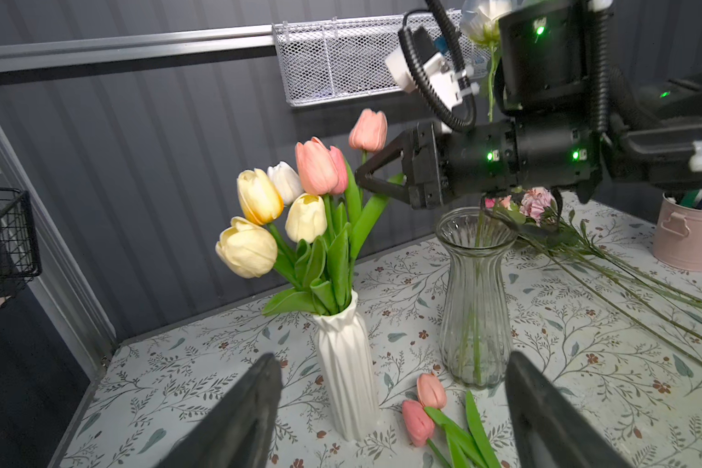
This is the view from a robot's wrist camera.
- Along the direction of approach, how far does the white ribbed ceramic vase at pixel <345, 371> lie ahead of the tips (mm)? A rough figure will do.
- 158 mm
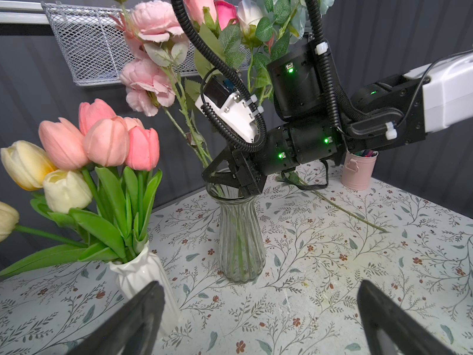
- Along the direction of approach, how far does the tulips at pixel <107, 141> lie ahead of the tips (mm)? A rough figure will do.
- 114 mm
